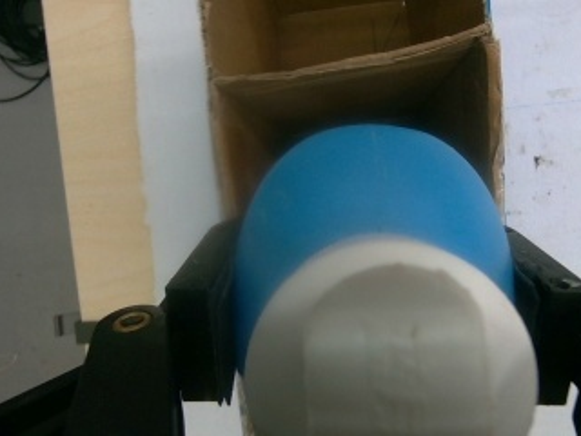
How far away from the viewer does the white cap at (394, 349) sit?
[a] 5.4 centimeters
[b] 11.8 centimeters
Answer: a
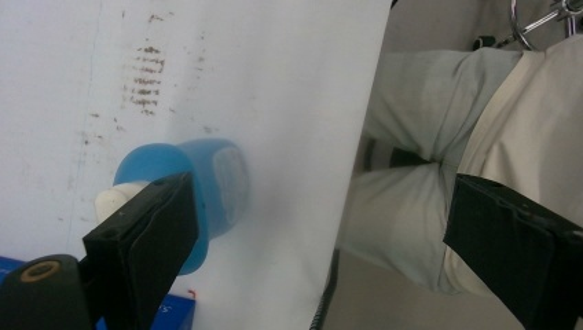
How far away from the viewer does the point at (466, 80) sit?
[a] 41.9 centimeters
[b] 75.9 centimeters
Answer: a
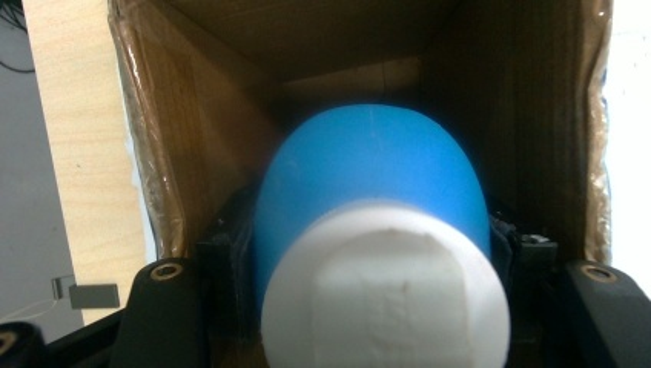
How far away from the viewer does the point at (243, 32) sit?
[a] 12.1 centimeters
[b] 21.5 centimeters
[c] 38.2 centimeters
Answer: a
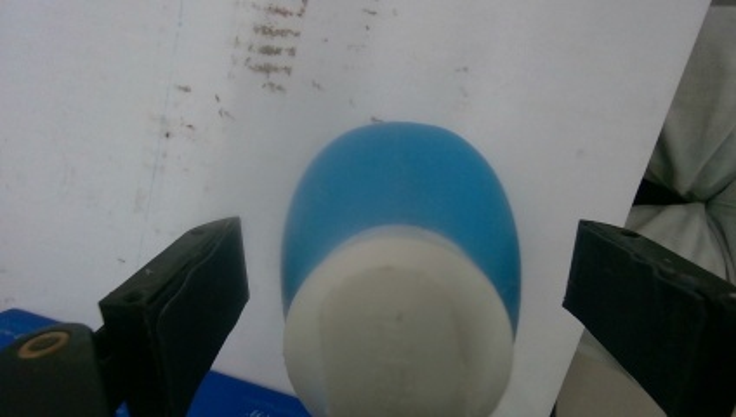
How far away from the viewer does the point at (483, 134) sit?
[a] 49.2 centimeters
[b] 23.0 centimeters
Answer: b
